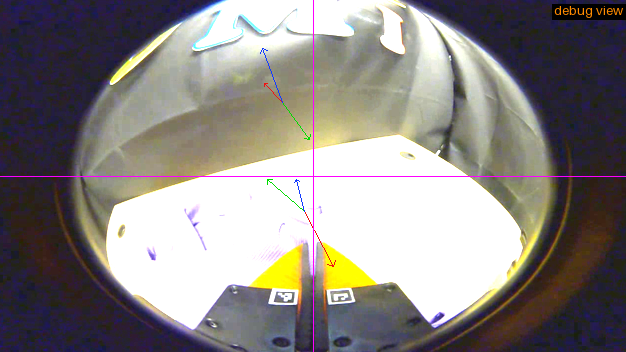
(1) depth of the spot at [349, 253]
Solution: Roughly 165 mm
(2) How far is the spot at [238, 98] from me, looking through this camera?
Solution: Roughly 271 mm
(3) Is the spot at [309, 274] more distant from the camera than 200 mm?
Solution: No
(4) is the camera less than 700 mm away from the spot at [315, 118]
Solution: Yes
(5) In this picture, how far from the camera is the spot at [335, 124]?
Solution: Roughly 400 mm
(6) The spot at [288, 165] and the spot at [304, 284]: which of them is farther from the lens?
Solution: The spot at [288, 165]
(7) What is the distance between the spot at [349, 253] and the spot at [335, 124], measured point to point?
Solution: Roughly 351 mm
